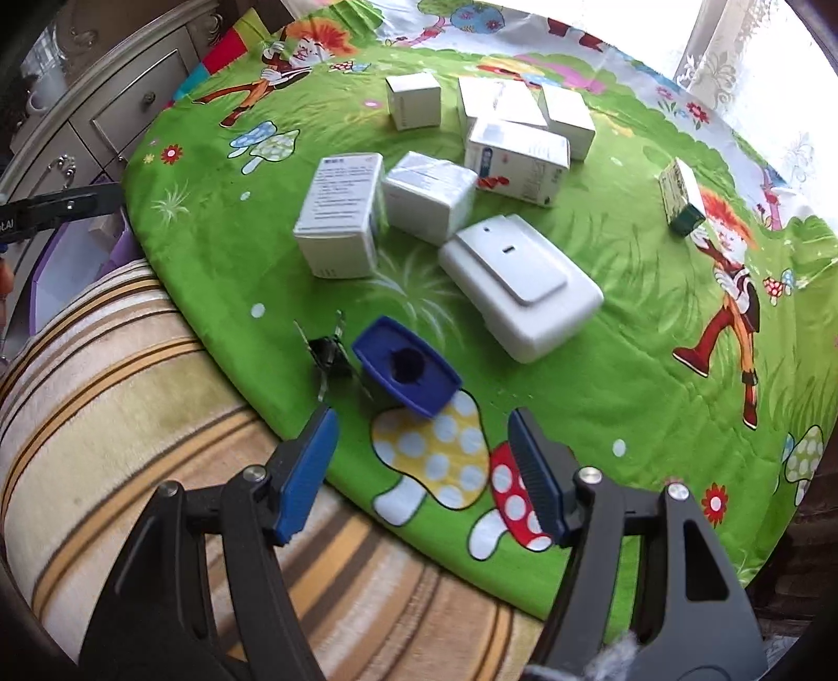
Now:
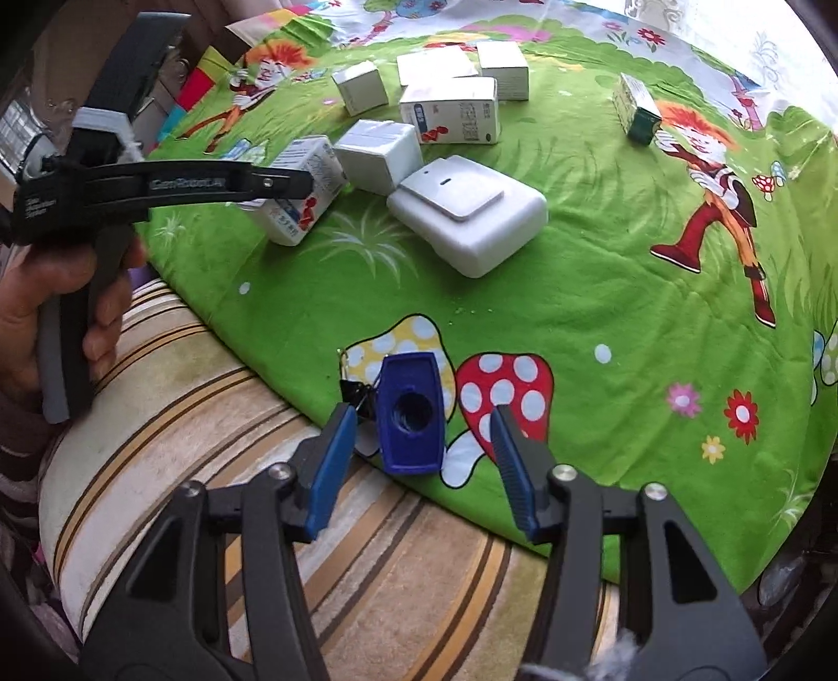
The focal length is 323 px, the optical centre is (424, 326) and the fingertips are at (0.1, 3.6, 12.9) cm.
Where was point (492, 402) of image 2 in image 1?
[520, 484]
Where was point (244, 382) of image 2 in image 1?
[245, 429]
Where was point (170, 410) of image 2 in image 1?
[155, 465]
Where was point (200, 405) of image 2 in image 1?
[191, 463]
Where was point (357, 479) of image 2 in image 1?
[382, 549]
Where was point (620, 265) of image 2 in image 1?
[647, 365]
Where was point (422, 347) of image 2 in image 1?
[461, 423]
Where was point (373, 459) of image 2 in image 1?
[397, 529]
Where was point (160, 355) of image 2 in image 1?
[138, 385]
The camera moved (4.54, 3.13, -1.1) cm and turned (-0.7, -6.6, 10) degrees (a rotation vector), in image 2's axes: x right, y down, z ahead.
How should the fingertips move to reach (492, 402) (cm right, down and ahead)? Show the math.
Match in image 1: (520, 484)
Lens distortion: too large to triangulate
Estimated depth ≈ 14.8 cm
Right of the camera = (x - centre x) * depth / focal length = (492 - 424) * 14.8 / 323 = 3.1 cm
Down from the camera = (y - centre y) * depth / focal length = (402 - 326) * 14.8 / 323 = 3.5 cm
From the fingertips = (right, down, depth) - fingertips = (3.1, 3.5, 14.8) - (0.1, 3.6, 12.9) = (3.0, -0.1, 1.9) cm
Between the fingers? no
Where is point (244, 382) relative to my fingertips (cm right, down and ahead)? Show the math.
Match in image 1: (245, 429)
Lens distortion: too large to triangulate
Estimated depth ≈ 17.4 cm
Right of the camera ≈ -11.0 cm
Down from the camera ≈ 3.5 cm
From the fingertips = (right, down, depth) - fingertips = (-11.0, 3.5, 17.4) - (0.1, 3.6, 12.9) = (-11.1, -0.1, 4.5) cm
Between the fingers? no
